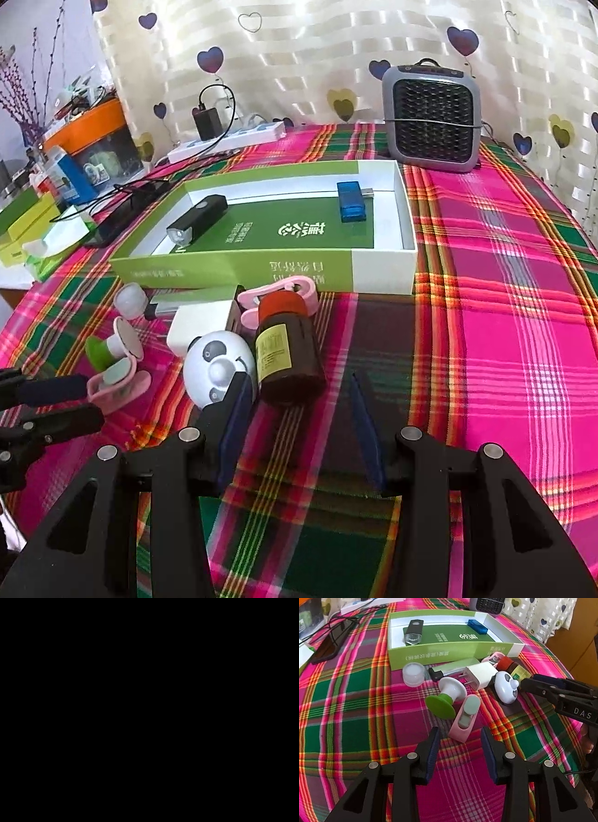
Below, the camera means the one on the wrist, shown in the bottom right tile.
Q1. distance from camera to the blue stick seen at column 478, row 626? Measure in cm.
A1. 26.6 centimeters or so.

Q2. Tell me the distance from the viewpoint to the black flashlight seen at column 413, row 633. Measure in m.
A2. Somewhere near 0.182 meters.

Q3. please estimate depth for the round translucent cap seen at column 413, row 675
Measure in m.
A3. 0.143 meters, roughly.

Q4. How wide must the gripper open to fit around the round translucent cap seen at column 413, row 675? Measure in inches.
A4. It measures about 1.1 inches.

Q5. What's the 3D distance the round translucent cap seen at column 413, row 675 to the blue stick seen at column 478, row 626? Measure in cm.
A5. approx 20.3 centimeters

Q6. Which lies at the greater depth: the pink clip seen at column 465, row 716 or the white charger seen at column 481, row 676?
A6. My answer is the white charger.

